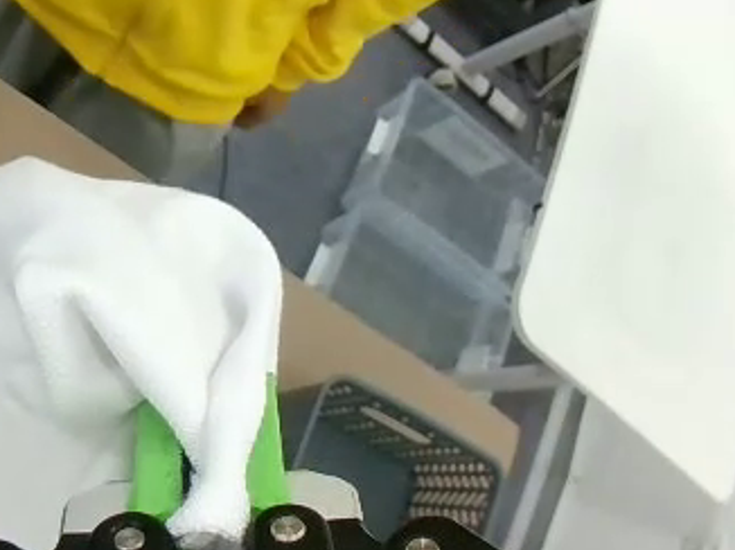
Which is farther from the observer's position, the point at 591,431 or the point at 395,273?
the point at 591,431

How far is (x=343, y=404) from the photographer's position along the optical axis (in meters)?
0.731

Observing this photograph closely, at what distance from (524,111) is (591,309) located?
1.426 metres

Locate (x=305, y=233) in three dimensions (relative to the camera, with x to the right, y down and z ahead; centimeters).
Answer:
(-14.2, -9.5, 188.1)

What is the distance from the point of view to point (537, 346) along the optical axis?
39.19 inches

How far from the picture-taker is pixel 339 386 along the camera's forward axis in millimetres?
671

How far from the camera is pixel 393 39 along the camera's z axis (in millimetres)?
2153

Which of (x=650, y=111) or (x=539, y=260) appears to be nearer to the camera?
(x=539, y=260)

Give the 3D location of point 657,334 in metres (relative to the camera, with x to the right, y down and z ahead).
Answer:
(0.429, 0.091, 1.160)

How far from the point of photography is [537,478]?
7.132 feet

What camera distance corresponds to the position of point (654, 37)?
51.98 inches

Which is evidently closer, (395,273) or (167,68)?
(167,68)

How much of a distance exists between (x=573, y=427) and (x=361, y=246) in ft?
2.844

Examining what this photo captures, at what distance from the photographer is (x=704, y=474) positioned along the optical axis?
119.1cm

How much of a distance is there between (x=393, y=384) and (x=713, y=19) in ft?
3.597

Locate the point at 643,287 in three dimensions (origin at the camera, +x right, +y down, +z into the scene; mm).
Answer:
(405, 22, 1157)

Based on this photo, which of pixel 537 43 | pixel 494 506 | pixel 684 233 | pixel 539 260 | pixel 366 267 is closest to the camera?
pixel 494 506

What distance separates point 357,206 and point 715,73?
814 millimetres

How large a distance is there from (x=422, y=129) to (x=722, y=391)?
109.3 centimetres

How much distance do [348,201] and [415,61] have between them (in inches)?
20.61

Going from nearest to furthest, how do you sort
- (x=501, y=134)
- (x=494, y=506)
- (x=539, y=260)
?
(x=494, y=506) < (x=539, y=260) < (x=501, y=134)

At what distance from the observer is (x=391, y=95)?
2.111 m

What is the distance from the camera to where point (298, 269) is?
6.058 feet
